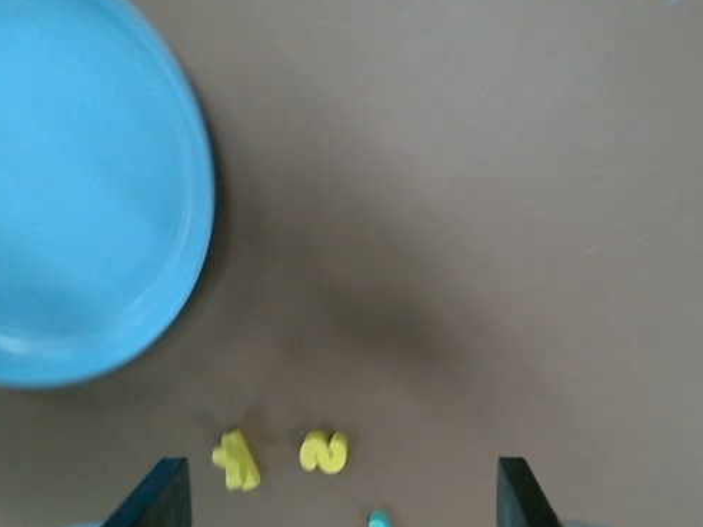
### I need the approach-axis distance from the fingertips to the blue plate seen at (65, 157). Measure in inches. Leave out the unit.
4.3

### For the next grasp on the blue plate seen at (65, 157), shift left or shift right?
left

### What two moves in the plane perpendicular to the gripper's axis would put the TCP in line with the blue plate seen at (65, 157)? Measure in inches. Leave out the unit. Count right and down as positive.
(-5.5, -4.1)

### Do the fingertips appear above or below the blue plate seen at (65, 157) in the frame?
below

